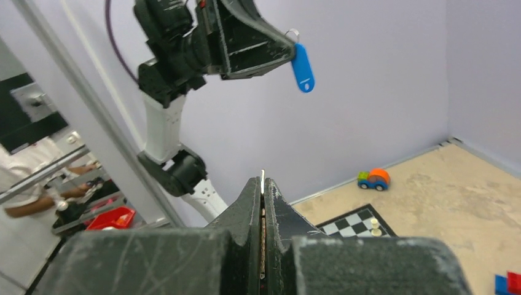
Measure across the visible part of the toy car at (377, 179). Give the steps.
Physical size ≈ 9.6 cm
Endpoints: (357, 179), (389, 179)
Size in pixels = 389 − 357 = 32 px
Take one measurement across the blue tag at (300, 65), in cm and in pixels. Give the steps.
Physical size ≈ 4.5 cm
Endpoints: (295, 46), (308, 91)
Size in pixels = √((308 − 295)² + (91 − 46)²) = 47 px
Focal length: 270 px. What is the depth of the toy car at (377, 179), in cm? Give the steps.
Depth = focal length × physical size / size in pixels = 270 × 9.6 / 32 = 81.0 cm
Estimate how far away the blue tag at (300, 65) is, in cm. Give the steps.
Depth = focal length × physical size / size in pixels = 270 × 4.5 / 47 = 25.9 cm
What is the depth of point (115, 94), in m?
0.83
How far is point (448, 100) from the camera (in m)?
0.91
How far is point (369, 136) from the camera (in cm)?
93.7
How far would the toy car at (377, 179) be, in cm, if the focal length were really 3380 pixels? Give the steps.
Depth = focal length × physical size / size in pixels = 3380 × 9.6 / 32 = 1014.0 cm
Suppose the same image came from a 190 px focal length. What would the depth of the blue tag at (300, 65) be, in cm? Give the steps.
Depth = focal length × physical size / size in pixels = 190 × 4.5 / 47 = 18.2 cm
